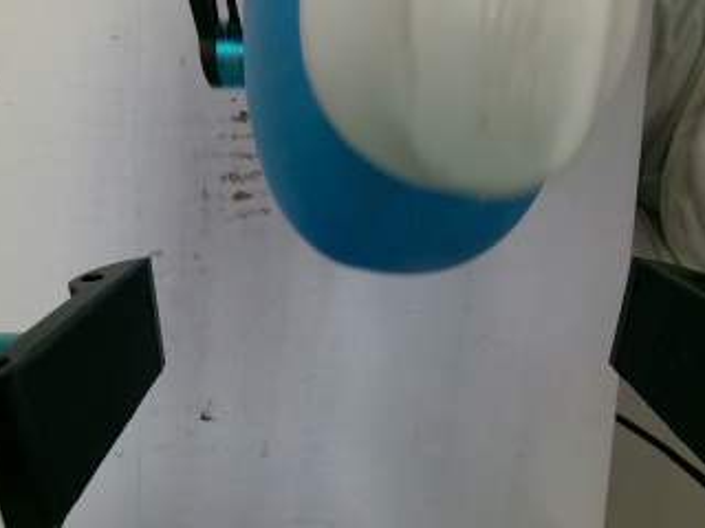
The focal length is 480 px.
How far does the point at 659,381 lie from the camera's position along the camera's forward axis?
0.088m

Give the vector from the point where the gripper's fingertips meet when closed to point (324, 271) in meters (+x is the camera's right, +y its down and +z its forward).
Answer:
(-0.024, 0.003, 0.174)

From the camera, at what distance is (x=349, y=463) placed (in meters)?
0.298

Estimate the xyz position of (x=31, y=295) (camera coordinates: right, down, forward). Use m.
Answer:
(-0.188, 0.019, 0.275)

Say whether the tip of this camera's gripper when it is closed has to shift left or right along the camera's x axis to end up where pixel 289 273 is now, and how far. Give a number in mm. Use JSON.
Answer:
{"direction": "left", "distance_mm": 45}

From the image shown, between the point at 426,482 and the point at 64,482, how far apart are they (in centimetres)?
27.4

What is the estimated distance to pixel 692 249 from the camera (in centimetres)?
39.8

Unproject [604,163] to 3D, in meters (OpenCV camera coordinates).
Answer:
(0.154, -0.061, 0.294)

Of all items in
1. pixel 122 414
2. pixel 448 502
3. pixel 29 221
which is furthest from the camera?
pixel 448 502

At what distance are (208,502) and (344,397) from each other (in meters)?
0.108

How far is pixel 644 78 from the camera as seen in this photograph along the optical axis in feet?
0.957

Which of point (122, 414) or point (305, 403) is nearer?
point (122, 414)

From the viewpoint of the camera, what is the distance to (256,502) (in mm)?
295

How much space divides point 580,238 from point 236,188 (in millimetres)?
211

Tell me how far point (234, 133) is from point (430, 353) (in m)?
0.176

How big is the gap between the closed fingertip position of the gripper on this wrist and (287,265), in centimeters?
17.9

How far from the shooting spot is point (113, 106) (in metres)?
0.270

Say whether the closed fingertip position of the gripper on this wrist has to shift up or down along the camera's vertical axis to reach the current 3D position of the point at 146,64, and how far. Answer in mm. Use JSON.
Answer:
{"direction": "up", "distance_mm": 116}

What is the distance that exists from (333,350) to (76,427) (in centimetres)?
22.5

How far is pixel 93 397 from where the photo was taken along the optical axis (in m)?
0.074

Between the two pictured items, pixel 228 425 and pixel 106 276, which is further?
pixel 228 425

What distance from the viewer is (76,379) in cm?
7.0

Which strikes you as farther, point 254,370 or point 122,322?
point 254,370

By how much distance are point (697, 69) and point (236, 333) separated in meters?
0.423

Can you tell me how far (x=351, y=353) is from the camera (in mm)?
292

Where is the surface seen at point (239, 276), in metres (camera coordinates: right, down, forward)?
(-0.067, 0.007, 0.283)

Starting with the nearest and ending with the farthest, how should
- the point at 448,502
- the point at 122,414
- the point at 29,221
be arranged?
1. the point at 122,414
2. the point at 29,221
3. the point at 448,502
